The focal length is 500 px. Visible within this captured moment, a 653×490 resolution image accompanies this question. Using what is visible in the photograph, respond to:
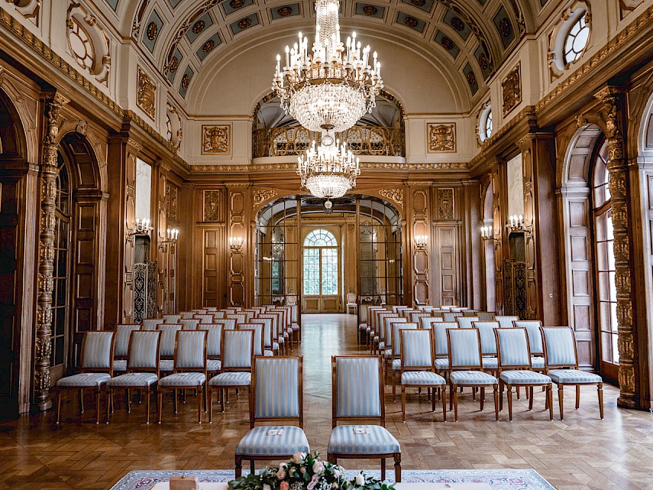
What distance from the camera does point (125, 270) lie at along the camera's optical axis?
8.44m

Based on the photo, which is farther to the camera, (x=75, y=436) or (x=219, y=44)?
(x=219, y=44)

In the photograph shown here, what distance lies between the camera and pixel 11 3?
18.1 ft

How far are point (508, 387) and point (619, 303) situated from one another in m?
1.99

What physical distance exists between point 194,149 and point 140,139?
150 inches

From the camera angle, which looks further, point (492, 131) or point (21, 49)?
point (492, 131)

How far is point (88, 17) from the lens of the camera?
24.6 feet

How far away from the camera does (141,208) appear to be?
374 inches

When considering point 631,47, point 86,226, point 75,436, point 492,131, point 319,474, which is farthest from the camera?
point 492,131

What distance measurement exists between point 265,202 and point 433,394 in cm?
824

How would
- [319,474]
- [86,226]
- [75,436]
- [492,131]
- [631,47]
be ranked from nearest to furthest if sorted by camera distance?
[319,474] → [75,436] → [631,47] → [86,226] → [492,131]

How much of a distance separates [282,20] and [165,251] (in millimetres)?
6430

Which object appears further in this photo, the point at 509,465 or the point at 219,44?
the point at 219,44

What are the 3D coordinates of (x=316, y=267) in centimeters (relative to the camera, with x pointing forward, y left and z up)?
(2258, 45, -103)

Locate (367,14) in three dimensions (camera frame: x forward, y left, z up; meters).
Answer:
(12.22, -1.01, 5.61)

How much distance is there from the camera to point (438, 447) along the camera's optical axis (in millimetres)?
4455

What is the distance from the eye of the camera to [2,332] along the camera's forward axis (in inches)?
228

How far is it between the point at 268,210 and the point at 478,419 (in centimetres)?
1122

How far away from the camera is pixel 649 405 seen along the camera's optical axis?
223 inches

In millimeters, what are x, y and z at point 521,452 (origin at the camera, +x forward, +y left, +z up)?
(4294, -1668, -1779)

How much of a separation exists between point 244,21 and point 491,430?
1081 cm

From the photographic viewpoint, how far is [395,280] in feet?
49.5

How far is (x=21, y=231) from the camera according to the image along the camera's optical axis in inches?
229
